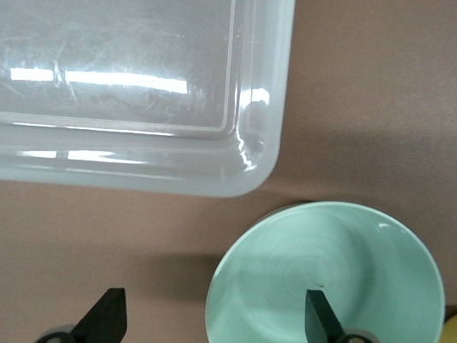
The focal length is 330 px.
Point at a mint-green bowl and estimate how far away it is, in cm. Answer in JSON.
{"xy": [347, 250], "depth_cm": 19.8}
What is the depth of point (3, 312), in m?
0.20
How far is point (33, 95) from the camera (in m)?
0.18
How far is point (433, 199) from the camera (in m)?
0.20
